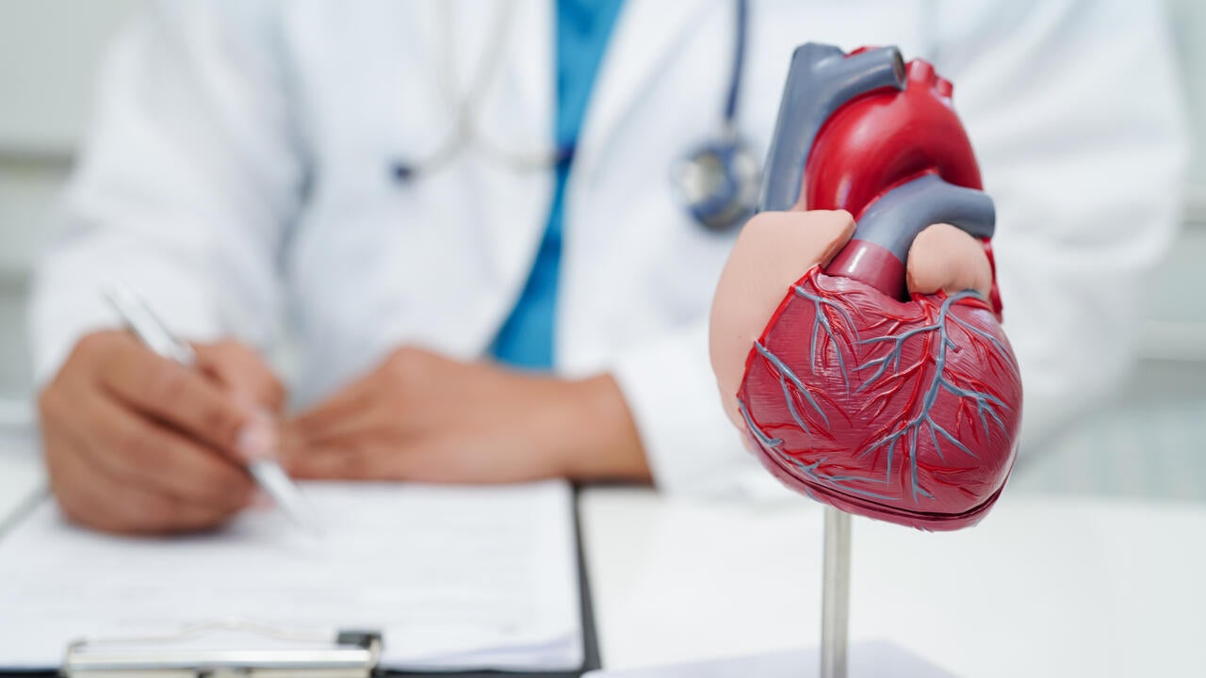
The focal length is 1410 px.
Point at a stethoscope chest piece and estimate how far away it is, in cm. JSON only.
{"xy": [720, 184], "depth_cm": 69.8}
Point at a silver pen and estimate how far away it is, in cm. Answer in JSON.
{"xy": [187, 357], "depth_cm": 59.0}
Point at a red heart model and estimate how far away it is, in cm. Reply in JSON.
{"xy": [856, 320], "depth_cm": 35.4}
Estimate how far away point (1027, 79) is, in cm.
69.4
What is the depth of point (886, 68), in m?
0.38
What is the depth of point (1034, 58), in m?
0.69
